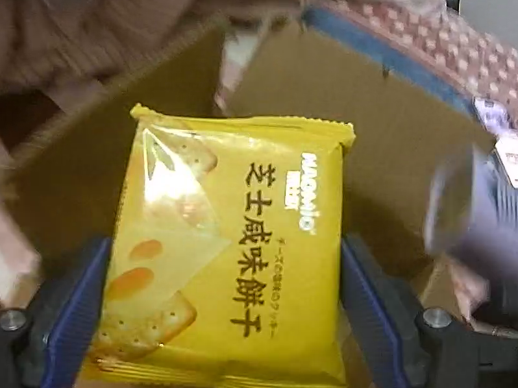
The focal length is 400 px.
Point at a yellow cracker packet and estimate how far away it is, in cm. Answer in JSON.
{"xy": [221, 285], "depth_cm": 10.4}
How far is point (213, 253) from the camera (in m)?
0.108
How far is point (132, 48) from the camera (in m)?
0.434
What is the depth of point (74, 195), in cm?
15.8
